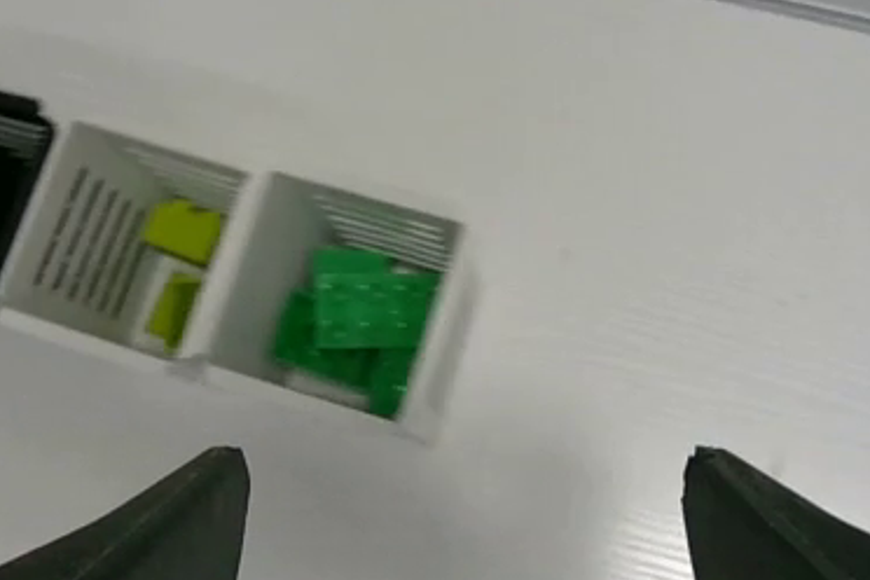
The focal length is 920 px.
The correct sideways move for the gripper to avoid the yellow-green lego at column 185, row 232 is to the right.
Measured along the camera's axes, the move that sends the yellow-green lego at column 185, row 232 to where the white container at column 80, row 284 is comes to 1.4 inches left, 1.0 inches down and 1.1 inches back.
